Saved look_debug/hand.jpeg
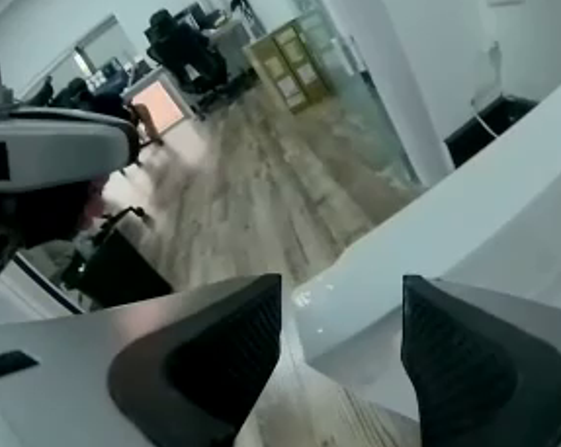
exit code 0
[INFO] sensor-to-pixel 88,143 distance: 0.14m.
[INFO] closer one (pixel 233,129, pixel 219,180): Pixel 219,180.
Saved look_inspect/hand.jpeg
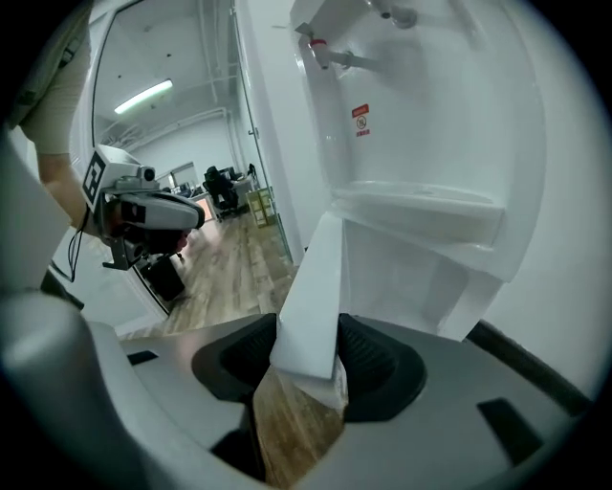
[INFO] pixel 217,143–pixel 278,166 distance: 4.01m.
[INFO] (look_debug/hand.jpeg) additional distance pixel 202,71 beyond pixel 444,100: 2.34m.
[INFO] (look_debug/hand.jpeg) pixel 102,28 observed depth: 3.11m.
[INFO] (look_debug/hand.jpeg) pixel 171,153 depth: 2.72m.
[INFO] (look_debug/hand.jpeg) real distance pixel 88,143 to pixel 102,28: 4.45m.
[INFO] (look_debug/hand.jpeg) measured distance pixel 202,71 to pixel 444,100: 2.96m.
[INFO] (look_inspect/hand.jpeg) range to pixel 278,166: 0.63m.
